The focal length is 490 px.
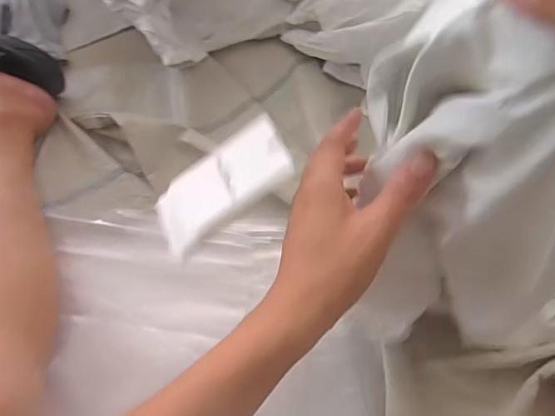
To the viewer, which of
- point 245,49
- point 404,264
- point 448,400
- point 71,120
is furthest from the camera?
point 245,49

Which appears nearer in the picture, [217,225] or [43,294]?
[217,225]

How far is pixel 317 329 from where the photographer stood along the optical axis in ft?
1.063

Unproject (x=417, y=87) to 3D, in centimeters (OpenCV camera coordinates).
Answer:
(9.2, -7.9, 32.7)

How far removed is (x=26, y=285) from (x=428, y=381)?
0.527 meters

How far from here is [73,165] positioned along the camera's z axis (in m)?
0.774

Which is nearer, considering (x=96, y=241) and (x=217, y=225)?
(x=217, y=225)

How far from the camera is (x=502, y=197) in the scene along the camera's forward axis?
309 millimetres

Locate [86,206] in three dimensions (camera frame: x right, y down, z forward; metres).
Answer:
(-0.285, -0.002, 0.723)

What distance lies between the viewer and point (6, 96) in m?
0.718

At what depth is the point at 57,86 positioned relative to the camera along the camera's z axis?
2.608ft

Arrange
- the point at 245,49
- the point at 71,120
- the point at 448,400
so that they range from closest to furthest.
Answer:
the point at 448,400
the point at 71,120
the point at 245,49

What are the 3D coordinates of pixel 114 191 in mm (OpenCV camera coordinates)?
(-248, -25, 737)

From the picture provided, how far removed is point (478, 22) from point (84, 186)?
2.094ft

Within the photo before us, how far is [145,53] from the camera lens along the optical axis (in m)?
0.872

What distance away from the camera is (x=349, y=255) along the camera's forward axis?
321mm

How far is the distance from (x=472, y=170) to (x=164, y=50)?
603mm

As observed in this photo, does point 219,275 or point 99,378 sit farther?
point 219,275

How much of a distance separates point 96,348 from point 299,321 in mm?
414

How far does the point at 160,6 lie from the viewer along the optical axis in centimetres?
78.1

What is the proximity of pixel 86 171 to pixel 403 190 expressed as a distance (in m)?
0.585

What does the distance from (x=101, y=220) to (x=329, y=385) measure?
39.9 cm

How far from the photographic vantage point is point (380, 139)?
1.256 ft
